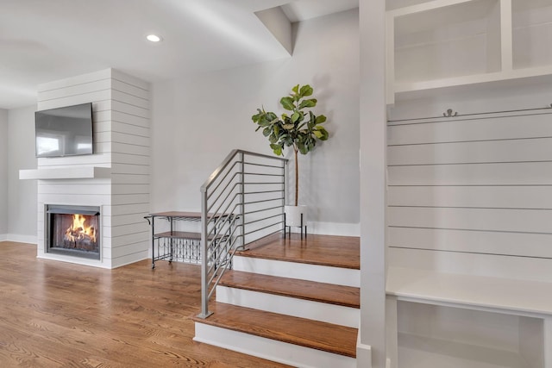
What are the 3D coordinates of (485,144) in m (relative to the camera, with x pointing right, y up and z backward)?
(1.51, 0.29, -2.02)

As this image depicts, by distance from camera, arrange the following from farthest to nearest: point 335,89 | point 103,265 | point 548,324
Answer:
point 103,265
point 335,89
point 548,324

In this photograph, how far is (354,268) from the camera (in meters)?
2.13

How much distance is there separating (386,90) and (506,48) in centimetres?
72

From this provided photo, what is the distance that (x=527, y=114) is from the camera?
1908 mm

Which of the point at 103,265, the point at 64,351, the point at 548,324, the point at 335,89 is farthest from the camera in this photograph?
the point at 103,265

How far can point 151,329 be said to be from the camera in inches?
87.7

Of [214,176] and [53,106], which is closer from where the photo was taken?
[214,176]

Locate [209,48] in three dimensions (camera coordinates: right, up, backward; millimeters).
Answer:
(-775, 1570, -3242)

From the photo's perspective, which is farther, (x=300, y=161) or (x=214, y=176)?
(x=300, y=161)

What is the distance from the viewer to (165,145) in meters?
4.24

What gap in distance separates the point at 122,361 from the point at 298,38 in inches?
141

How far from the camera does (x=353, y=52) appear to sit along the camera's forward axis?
3.14 meters

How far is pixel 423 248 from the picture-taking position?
2.16 meters

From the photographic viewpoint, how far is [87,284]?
323 cm

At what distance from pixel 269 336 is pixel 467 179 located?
1.80 meters

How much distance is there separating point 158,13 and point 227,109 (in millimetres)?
1445

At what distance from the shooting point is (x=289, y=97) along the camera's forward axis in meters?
3.07

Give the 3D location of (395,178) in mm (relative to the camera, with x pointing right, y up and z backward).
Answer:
(963, 42, -2254)

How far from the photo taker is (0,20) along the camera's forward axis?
2613mm

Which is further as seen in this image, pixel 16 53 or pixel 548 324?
pixel 16 53

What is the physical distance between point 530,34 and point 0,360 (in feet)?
13.6

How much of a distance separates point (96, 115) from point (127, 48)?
1.24 meters
